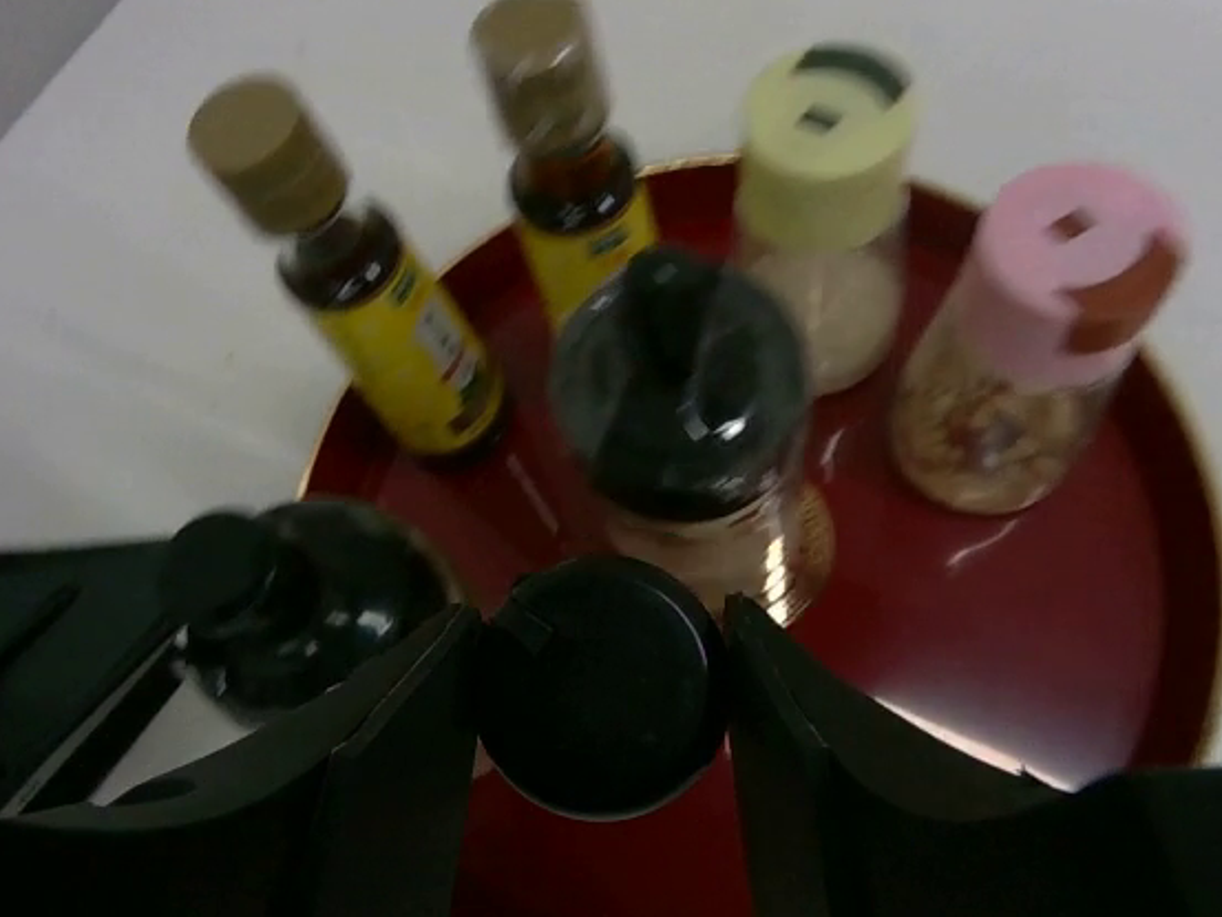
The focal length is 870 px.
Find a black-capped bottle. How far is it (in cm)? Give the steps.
Location: (595, 683)
Opposite edges: (591, 558), (603, 821)
Span in pixels = √((603 - 591)² + (821 - 558)²) = 263 px
Physical span ≈ 4.0 cm
Distance from the camera = focal length × physical span / span in pixels = 870 × 4.0 / 263 = 13.2 cm
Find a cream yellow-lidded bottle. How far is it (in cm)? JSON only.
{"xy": [827, 193], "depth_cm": 22.7}
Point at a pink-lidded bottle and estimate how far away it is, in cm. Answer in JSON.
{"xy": [1026, 328], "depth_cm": 20.9}
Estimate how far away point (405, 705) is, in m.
0.098
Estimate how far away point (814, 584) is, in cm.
29.3
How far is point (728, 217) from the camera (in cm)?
34.9
